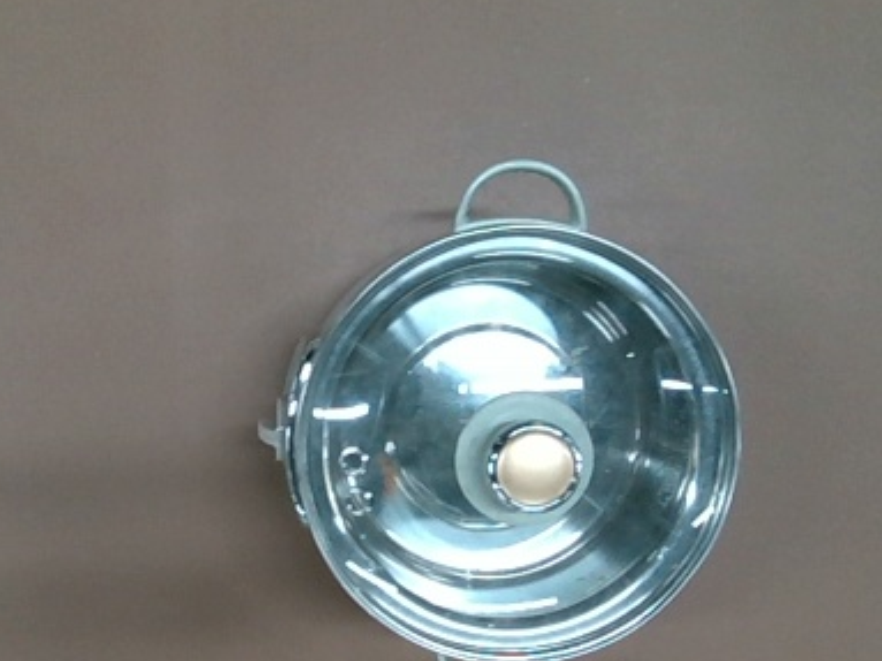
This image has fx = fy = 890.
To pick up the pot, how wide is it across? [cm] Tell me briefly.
Something like 24.3 centimetres.
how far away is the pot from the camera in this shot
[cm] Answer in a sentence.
Its depth is about 43.1 centimetres.
